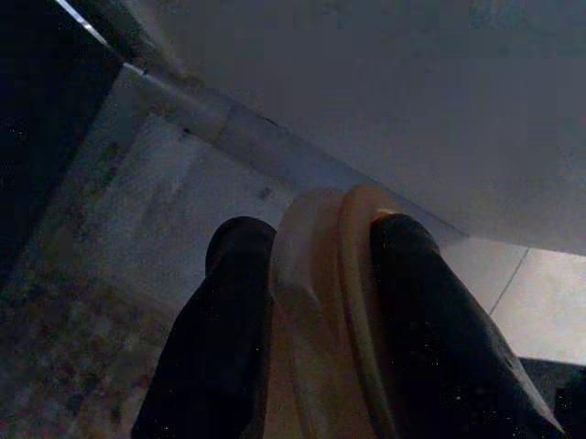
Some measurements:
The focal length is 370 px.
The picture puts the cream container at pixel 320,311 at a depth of 6.7 cm.
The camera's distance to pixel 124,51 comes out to 61.2 cm.
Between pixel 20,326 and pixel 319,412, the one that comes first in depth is pixel 319,412.
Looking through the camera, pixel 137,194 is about 63.9 cm away.
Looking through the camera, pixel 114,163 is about 63.7 cm away.
